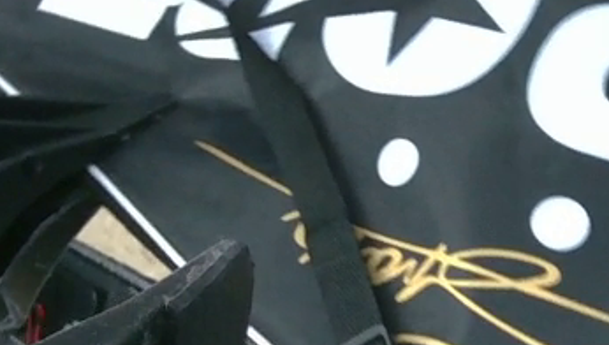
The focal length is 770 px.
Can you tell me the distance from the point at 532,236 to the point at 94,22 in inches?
10.49

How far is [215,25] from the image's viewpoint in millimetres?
370

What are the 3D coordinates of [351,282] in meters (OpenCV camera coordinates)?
(0.017, 0.038, 0.268)

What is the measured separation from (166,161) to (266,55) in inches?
2.43

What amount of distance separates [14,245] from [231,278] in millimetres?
201

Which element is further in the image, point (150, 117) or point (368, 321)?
point (150, 117)

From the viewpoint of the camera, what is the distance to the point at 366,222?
0.281 metres

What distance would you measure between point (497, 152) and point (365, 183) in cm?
5.2

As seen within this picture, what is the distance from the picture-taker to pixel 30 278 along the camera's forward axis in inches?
12.32

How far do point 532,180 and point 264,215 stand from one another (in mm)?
105

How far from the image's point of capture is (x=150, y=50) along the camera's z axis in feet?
1.265

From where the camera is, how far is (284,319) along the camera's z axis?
27.7cm

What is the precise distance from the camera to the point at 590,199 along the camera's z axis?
0.811 feet

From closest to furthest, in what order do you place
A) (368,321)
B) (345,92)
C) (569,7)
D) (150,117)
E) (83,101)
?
(368,321) < (569,7) < (345,92) < (150,117) < (83,101)

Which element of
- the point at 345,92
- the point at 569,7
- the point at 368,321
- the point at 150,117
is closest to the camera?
the point at 368,321

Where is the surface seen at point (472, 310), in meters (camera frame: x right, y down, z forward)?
(0.056, 0.046, 0.247)

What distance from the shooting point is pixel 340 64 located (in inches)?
12.59

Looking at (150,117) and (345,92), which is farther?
(150,117)

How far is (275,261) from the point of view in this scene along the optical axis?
29.1 centimetres

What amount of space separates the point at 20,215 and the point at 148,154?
5.5cm

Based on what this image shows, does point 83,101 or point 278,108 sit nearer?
point 278,108

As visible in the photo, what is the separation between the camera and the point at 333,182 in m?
0.291

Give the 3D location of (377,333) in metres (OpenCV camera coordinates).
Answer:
(0.025, 0.053, 0.252)
